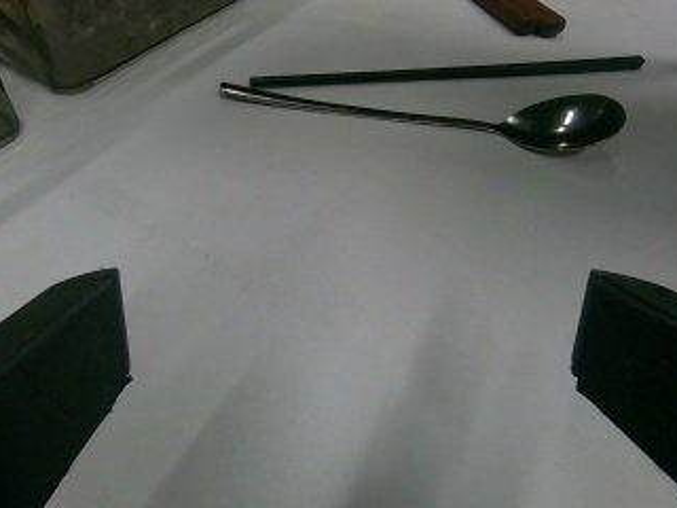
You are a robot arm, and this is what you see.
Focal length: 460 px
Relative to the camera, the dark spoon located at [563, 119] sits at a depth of 22 cm.
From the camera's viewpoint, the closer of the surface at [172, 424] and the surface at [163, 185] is the surface at [172, 424].
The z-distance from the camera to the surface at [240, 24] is 25 cm.
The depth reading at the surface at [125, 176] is 17 cm.
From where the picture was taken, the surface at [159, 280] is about 15 cm away.
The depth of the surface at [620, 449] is 14 cm.
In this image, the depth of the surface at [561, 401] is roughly 14 cm.
